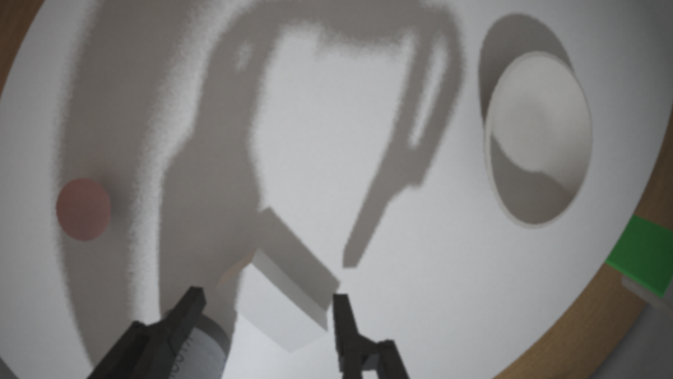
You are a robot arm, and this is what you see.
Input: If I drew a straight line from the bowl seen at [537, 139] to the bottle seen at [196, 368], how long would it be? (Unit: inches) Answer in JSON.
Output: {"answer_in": 10}
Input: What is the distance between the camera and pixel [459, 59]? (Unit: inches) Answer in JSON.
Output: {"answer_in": 5}
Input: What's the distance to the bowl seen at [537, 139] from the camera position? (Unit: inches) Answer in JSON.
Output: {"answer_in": 6}
